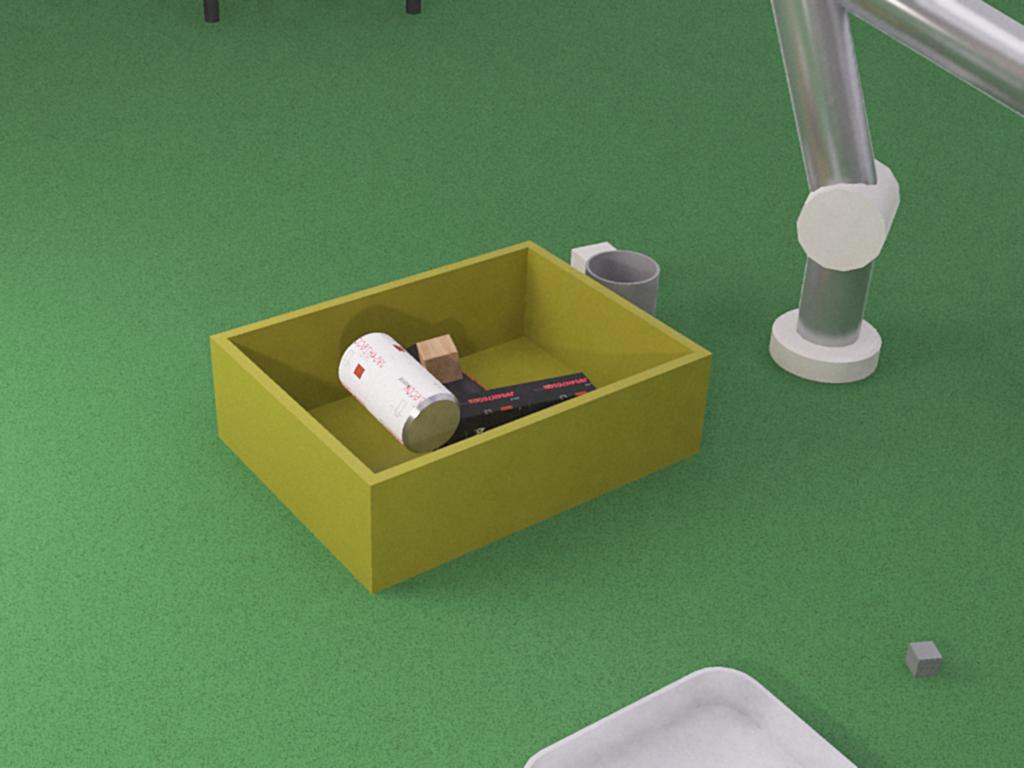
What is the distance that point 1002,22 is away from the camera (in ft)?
4.498

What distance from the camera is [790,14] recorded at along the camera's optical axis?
1417 mm

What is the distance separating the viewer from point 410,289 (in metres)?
1.500

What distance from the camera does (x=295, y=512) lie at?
4.388 ft

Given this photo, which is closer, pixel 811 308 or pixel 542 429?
pixel 542 429

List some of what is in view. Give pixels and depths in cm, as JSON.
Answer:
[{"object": "can", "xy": [400, 392], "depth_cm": 129.1}, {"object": "block", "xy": [923, 659], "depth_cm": 117.3}]

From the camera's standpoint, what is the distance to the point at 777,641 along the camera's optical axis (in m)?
1.215

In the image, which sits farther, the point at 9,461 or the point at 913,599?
the point at 9,461

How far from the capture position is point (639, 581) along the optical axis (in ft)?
4.188

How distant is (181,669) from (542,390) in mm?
445

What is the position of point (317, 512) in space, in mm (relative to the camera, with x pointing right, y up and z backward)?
(-180, -119, -1294)

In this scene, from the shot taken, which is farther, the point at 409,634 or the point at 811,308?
the point at 811,308

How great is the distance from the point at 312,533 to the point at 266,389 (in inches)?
5.61

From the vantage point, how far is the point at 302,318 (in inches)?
56.24

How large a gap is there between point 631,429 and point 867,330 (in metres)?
0.402

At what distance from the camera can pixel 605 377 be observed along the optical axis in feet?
5.025

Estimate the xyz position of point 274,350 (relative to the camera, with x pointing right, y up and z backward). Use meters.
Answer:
(-0.243, 0.034, -1.425)

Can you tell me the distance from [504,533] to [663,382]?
0.708ft
